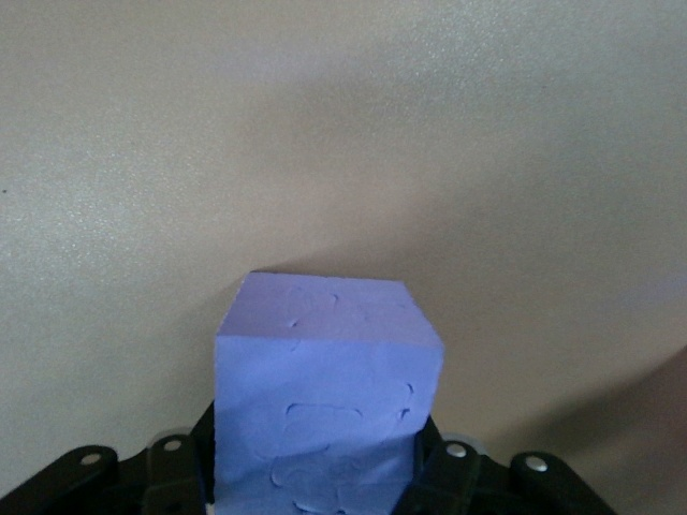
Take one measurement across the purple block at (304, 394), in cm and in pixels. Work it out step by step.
Actual size ≈ 6.2 cm
Edge pixels: (216, 393), (433, 397)
Apparent size = √((433 - 216)² + (397 - 393)²) = 217 px
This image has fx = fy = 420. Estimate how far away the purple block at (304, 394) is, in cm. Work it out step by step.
Distance from the camera = focal length × actual size / apparent size = 420 × 6.2 / 217 = 12.0 cm
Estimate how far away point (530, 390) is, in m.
0.191
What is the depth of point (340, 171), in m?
0.157
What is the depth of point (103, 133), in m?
0.145
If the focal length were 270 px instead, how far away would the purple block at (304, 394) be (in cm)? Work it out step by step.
Distance from the camera = focal length × actual size / apparent size = 270 × 6.2 / 217 = 7.7 cm
